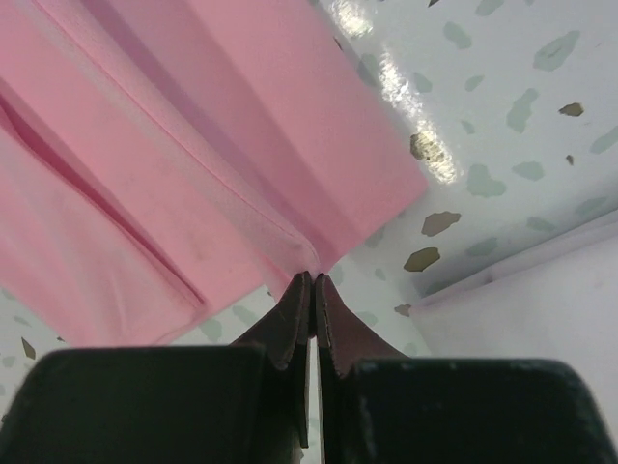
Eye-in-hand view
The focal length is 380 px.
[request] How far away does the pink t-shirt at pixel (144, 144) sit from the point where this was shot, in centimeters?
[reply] 18.9cm
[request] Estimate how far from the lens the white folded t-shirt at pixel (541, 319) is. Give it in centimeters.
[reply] 18.2cm
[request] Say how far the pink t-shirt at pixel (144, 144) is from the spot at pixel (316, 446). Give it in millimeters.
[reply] 227mm
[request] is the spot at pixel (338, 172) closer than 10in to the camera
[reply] yep
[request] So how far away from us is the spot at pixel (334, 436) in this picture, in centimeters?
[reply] 6.3cm
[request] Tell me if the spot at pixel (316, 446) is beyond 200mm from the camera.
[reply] yep
